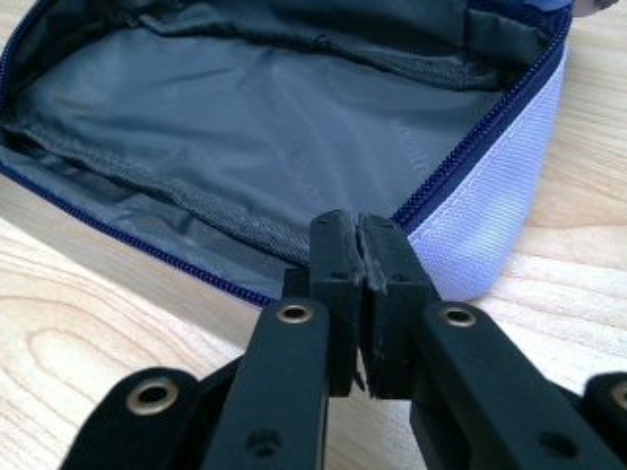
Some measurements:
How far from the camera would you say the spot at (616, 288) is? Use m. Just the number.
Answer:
0.123
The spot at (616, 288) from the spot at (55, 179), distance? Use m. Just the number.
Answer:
0.190
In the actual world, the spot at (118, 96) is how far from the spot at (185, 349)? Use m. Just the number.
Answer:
0.123
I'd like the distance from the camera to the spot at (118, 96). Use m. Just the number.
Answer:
0.185
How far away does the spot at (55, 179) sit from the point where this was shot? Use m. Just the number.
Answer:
0.157
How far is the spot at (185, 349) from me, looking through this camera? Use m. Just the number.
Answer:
0.121
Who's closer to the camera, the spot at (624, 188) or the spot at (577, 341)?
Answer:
spot at (577, 341)
